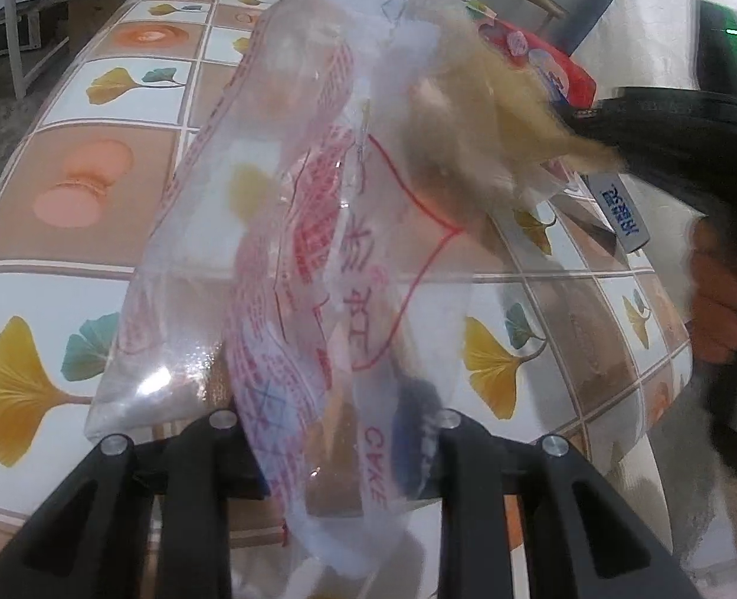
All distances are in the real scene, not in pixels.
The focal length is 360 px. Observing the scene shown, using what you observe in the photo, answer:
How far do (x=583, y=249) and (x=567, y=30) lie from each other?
2.079 metres

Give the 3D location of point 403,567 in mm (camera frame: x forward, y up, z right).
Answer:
(107, -99, 15)

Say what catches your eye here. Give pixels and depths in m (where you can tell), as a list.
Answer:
- tiled table (56, 170): 0.119 m
- clear plastic bag (309, 217)

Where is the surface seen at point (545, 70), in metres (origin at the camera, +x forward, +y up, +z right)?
(0.287, 0.228, 0.191)

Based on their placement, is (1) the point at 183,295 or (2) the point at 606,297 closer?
(1) the point at 183,295

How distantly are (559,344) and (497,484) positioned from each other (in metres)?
0.166

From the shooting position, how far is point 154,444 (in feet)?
0.231

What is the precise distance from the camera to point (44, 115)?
13.0cm

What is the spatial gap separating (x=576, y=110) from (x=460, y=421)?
0.191 metres

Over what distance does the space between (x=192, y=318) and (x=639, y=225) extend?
0.377m

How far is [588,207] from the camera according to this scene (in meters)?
0.336

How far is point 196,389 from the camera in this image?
10.9cm

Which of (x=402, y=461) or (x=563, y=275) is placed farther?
(x=563, y=275)

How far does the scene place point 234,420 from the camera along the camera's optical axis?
7.9 cm

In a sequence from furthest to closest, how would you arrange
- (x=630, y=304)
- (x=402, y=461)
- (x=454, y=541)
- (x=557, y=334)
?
1. (x=630, y=304)
2. (x=557, y=334)
3. (x=402, y=461)
4. (x=454, y=541)

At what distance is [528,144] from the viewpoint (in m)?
0.194

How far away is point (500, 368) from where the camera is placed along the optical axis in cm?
17.3

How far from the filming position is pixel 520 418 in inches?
6.38
